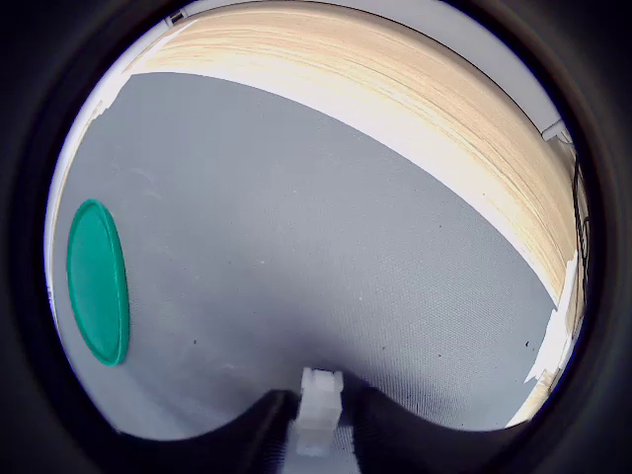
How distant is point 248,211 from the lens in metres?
0.083

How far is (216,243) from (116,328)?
6.7cm

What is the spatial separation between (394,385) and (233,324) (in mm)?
56

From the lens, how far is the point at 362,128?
0.276ft

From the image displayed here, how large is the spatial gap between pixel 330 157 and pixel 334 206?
16 mm

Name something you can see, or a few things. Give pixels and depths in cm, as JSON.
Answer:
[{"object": "white terminal", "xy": [319, 411], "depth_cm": 5.6}]

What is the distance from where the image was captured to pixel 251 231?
0.269 feet

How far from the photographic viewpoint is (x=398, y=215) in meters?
0.081

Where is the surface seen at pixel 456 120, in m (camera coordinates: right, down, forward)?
(0.054, -0.049, 0.084)

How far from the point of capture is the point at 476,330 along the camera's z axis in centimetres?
7.7

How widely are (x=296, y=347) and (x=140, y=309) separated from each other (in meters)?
0.062

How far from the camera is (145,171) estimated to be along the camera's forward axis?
0.279 feet

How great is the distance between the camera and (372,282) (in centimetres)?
8.0

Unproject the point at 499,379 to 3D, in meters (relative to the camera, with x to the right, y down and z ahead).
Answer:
(0.080, 0.060, 0.074)

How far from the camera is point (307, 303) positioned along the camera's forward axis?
0.080 metres
